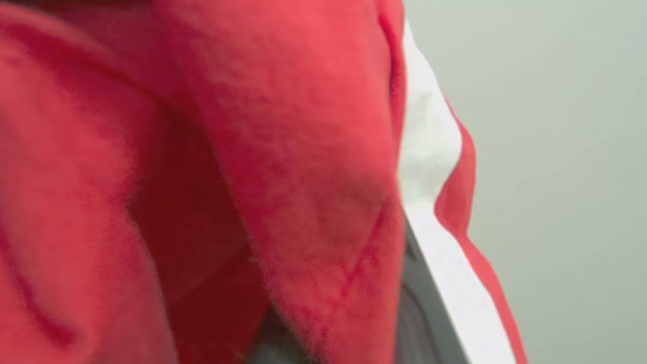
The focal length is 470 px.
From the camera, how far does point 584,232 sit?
51.2cm

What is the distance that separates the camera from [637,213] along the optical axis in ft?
1.583

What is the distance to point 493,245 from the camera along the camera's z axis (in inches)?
22.14

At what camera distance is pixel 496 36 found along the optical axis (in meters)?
0.504

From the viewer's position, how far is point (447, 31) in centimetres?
52.7

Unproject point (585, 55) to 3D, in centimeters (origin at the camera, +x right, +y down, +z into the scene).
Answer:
(27.7, -13.3, 46.9)

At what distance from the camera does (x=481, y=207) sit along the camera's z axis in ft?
1.827

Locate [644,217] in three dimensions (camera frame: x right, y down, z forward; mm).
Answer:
(349, 40, 480)

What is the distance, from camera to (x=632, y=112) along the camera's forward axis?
46.1 cm

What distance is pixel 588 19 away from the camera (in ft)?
1.505

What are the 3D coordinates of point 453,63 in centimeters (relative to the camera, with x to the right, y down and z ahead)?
(15.2, -13.8, 53.2)

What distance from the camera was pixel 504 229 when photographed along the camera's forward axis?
553 millimetres
